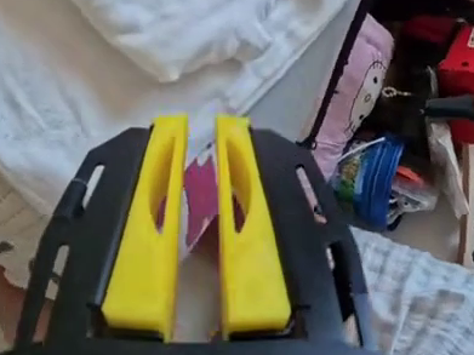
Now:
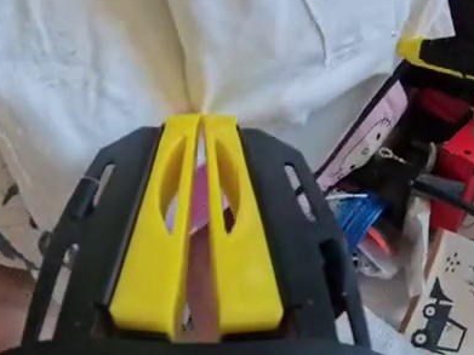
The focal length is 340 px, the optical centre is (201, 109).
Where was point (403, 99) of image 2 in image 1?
[387, 36]
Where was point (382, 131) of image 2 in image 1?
[377, 73]
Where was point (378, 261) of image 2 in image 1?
[416, 195]
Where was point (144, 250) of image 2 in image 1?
moved
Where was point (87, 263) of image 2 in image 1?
on the gripper
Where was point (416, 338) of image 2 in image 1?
out of view
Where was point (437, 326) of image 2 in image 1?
out of view
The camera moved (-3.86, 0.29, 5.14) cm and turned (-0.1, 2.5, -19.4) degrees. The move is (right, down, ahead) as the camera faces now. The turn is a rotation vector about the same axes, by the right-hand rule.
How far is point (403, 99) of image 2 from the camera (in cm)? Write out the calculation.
In image 1: (387, 36)
Lens distortion: too large to triangulate
Depth ≈ 99.7 cm
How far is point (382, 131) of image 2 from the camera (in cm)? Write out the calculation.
In image 1: (377, 73)
Lens distortion: too large to triangulate
Depth ≈ 95.4 cm
